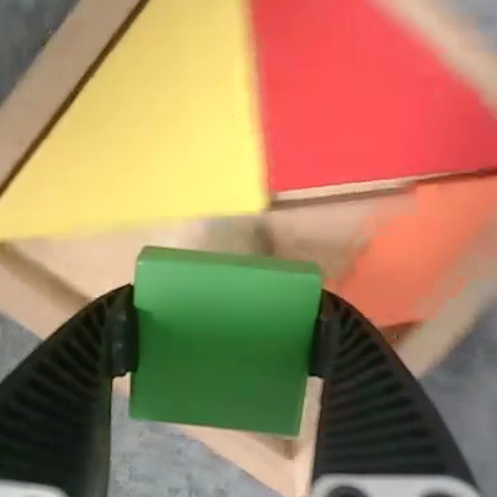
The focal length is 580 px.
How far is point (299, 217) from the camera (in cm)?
15.2
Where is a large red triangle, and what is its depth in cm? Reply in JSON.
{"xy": [361, 104], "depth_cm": 14.6}
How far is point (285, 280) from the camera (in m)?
0.12
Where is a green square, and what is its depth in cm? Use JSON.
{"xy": [226, 320], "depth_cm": 11.7}
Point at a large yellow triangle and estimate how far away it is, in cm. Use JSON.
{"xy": [155, 142], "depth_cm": 14.5}
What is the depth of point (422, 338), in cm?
16.2
